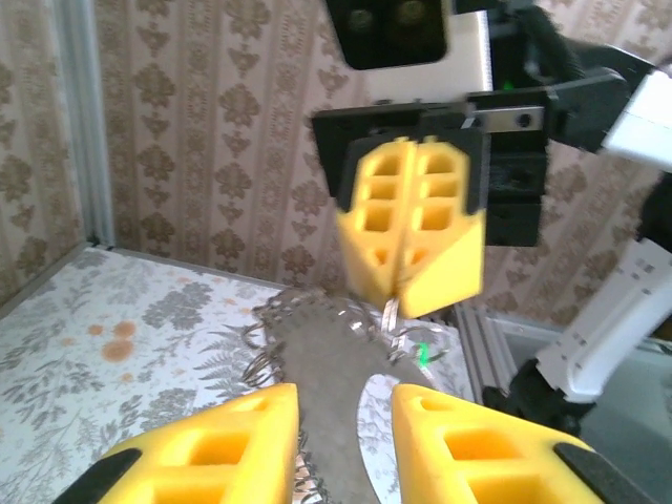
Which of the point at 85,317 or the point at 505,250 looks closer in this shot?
the point at 85,317

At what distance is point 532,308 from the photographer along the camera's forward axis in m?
0.830

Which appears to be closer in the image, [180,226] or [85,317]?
[85,317]

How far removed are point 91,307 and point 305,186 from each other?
0.394m

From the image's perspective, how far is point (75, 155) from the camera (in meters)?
0.703

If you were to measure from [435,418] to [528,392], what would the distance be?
0.507 m

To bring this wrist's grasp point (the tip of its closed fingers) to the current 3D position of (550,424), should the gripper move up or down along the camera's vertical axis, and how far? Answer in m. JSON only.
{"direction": "down", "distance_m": 0.168}

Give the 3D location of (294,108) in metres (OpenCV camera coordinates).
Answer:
(-0.073, -0.234, 0.663)

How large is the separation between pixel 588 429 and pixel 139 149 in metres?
0.876

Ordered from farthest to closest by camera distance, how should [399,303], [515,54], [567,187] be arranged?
[567,187] > [515,54] > [399,303]

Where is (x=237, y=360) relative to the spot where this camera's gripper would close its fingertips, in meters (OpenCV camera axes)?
(-0.152, 0.125, 0.507)

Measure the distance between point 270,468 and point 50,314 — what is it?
0.680 metres

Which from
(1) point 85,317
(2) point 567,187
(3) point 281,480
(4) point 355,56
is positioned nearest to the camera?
(3) point 281,480

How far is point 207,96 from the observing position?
0.663m

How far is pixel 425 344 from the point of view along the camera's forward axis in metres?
0.711

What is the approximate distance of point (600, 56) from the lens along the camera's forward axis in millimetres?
230

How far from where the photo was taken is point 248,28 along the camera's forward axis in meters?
0.607

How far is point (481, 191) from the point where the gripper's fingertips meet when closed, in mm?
81

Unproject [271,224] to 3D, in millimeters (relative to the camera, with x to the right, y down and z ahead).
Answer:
(-129, -54, 776)

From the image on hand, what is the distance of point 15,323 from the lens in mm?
571

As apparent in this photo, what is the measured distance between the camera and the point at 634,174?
2.208ft

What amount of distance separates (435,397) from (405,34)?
0.126 m

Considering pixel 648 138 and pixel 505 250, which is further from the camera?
pixel 505 250

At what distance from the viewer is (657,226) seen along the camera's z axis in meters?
0.397

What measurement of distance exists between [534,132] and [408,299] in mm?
98

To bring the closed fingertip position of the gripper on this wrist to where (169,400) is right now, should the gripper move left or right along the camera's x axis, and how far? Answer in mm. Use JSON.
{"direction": "left", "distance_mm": 221}

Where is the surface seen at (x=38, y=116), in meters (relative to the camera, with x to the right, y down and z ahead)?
(-0.452, -0.205, 0.607)
